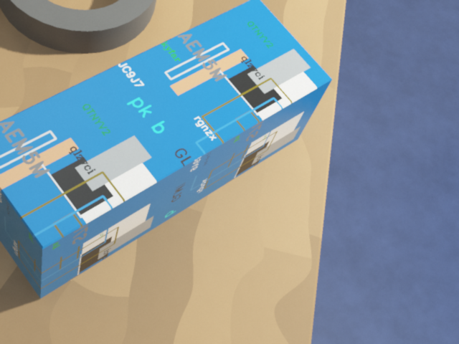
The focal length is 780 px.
Out of the surface at x=239, y=53 and the surface at x=42, y=233, which is closer in?
The surface at x=42, y=233

Along the viewing direction, how far away is the surface at x=170, y=115 (mm)? Roughly is fine.
431mm

Quick one: depth of the surface at x=130, y=175 (mm)? Roughly is fine.
408mm

Please tell me the depth of the surface at x=200, y=32 as seen from the camera. (Unit: mm) Roughly is fine.
464mm

